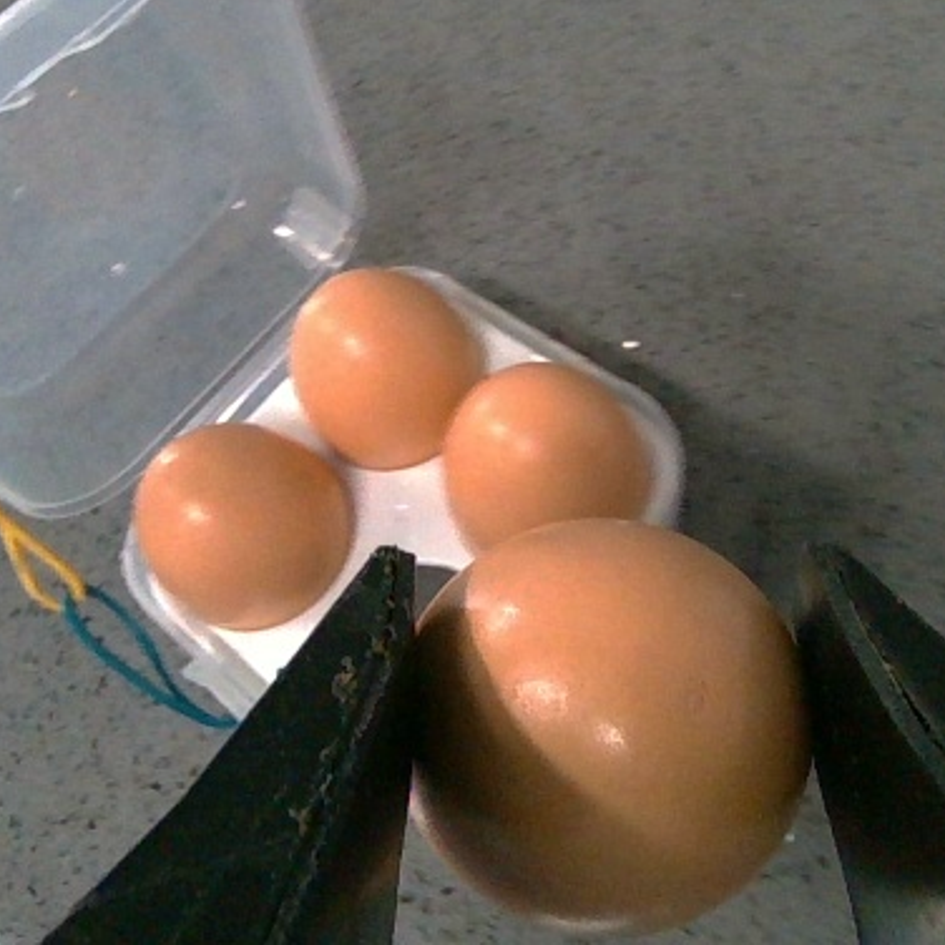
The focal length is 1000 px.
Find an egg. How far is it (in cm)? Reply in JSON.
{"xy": [609, 780], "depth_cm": 8.4}
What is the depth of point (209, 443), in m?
0.206
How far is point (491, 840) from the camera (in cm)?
8.8
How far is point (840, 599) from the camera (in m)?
0.087
